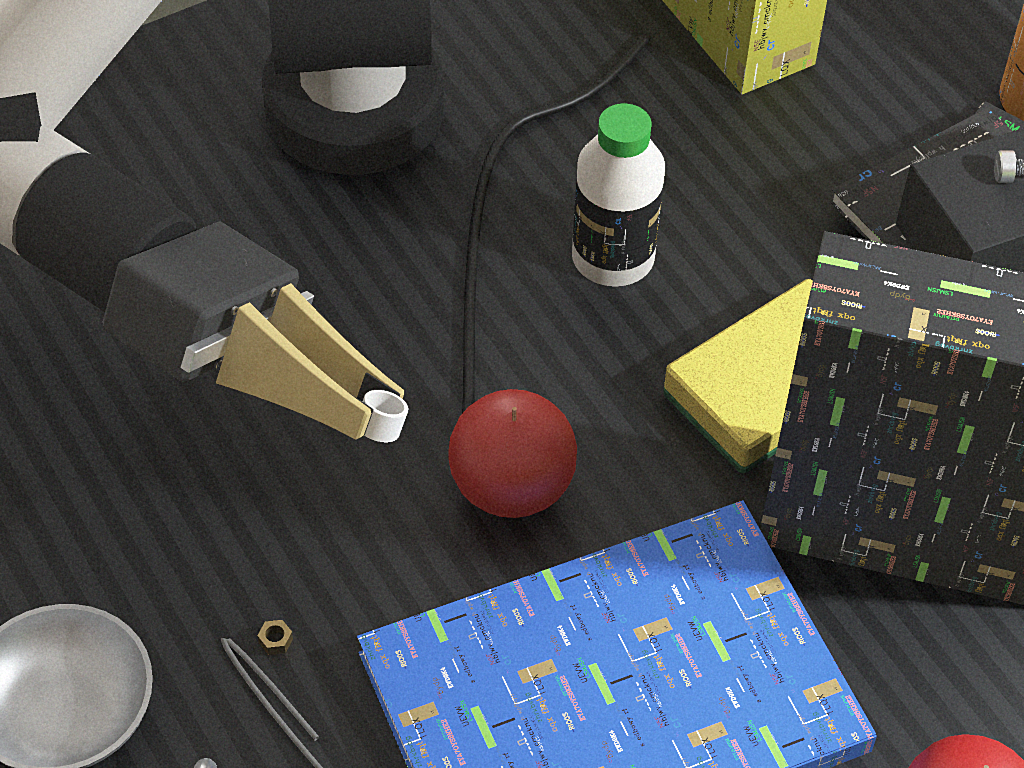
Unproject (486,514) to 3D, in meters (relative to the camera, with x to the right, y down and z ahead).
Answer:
(-0.014, 0.073, 1.235)

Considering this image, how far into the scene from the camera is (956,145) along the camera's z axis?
137.7 cm

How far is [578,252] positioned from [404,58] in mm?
157

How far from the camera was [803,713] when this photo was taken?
3.757 feet

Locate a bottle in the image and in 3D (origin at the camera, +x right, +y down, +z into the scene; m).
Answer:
[618, 199], at (0.061, -0.106, 1.269)

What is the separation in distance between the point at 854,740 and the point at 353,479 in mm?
317

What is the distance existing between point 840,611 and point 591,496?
153mm

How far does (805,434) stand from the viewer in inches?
44.65

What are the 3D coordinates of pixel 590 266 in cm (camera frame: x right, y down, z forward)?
(4.7, -7.1, 132.6)

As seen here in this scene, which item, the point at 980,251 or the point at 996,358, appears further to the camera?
the point at 980,251

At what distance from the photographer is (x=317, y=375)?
1111 millimetres

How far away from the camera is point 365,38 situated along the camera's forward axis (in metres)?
1.303

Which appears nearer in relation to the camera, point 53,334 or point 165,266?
point 165,266

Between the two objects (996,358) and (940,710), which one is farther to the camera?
(940,710)

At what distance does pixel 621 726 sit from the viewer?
44.83 inches

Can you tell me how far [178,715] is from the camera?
1.158m

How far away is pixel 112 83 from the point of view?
1.424m

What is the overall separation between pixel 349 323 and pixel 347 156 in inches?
4.59
